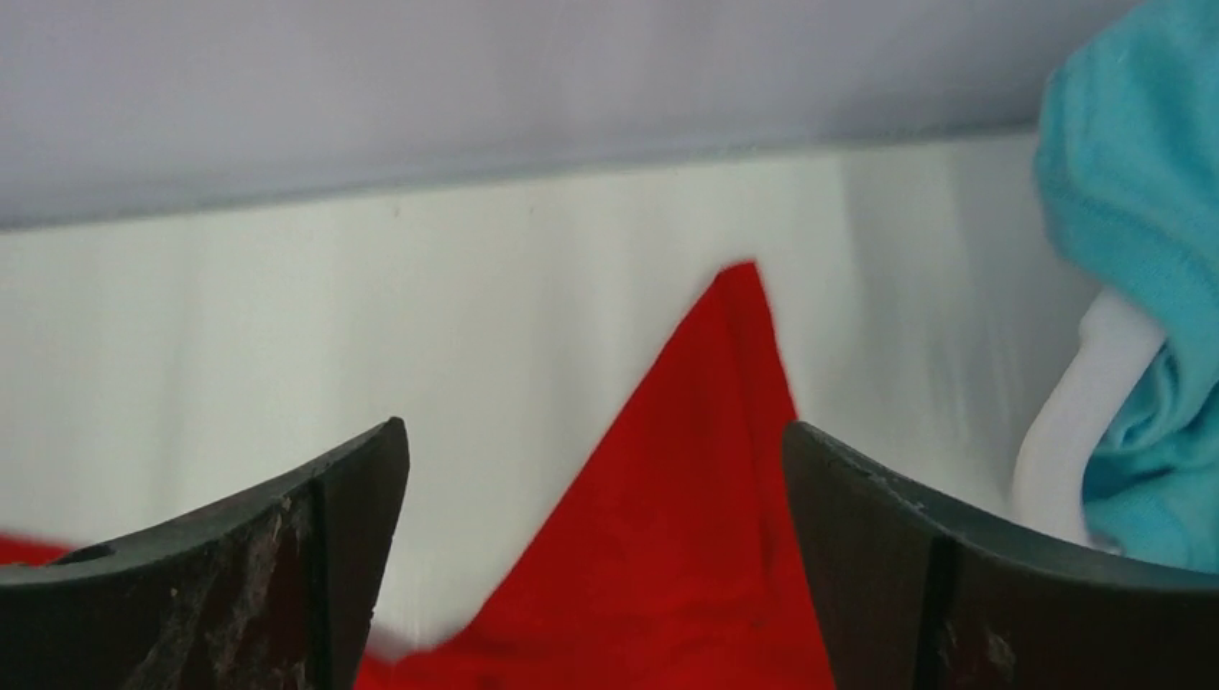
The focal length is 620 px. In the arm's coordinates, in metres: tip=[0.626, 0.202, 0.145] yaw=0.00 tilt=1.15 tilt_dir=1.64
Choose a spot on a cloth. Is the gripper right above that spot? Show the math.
Cloth: pixel (676, 489)
Where the gripper would land: (639, 474)
Error right in the image ≈ 0.015 m
Error up in the image ≈ -0.006 m
Image right, in the arm's axes = (cos(yaw), sin(yaw)) = (cos(0.00), sin(0.00)) = (1.000, 0.000)
Image up, in the arm's axes = (-sin(yaw), cos(yaw)) = (0.000, 1.000)
Move = error right · image right + error up · image up = 0.015 · (1.000, 0.000) + (-0.006) · (0.000, 1.000) = (0.015, -0.006) m
Goal = tip + move = (0.626, 0.202) + (0.015, -0.006) = (0.641, 0.196) m
Length of the move = √(0.015² + (-0.006)²) = 0.016 m
Lined up (within 0.02 m)? 0.016 < 0.02, so yes
